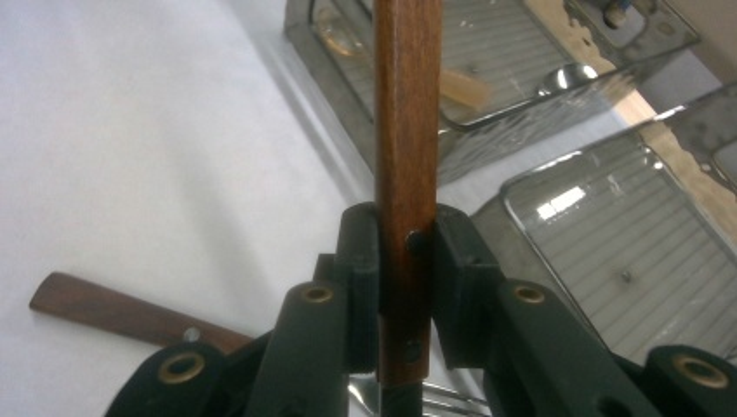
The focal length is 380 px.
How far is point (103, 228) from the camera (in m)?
0.17
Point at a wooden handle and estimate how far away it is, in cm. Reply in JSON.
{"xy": [405, 18], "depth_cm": 7.2}
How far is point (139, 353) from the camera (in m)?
0.16
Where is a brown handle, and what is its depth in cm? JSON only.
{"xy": [72, 299], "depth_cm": 14.9}
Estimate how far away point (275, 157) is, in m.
0.22
